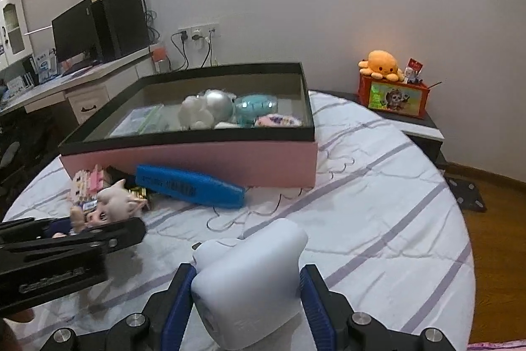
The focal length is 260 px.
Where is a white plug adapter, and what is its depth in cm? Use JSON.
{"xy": [251, 288], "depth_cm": 9.8}
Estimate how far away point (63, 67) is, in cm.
144.3
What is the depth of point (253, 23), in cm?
107.2
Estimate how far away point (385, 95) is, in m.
0.953
